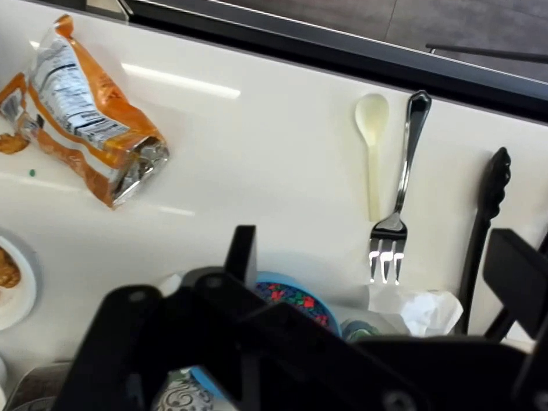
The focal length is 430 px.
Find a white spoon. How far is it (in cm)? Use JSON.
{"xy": [372, 106], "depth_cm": 43.6}
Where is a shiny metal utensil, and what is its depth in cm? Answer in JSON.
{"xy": [388, 240], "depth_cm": 49.0}
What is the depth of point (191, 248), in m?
0.497
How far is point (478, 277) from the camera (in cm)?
51.8
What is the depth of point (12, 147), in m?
0.446
